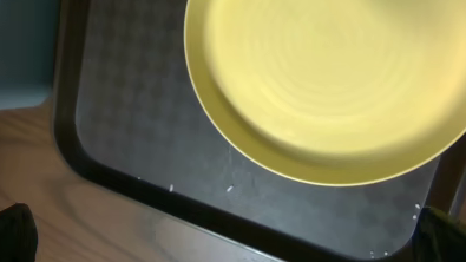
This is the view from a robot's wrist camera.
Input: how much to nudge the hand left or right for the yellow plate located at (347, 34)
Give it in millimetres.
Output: 80 to the right
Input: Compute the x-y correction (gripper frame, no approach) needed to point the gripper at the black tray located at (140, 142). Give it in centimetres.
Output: 6.4 to the left, 8.6 down
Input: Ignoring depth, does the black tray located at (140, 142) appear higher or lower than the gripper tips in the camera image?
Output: higher
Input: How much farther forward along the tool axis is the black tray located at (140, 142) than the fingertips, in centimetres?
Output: 19.2
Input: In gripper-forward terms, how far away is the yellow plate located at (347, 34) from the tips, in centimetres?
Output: 16.4
